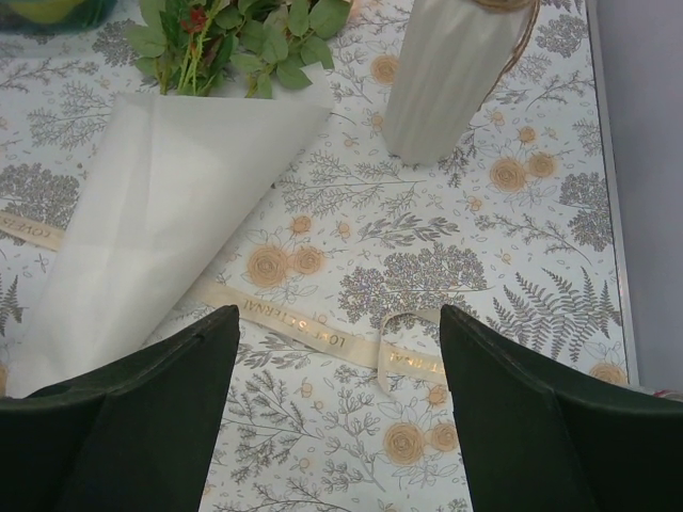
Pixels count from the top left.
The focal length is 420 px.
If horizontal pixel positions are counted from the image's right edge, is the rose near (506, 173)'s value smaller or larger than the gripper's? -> smaller
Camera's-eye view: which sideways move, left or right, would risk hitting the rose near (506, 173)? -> right
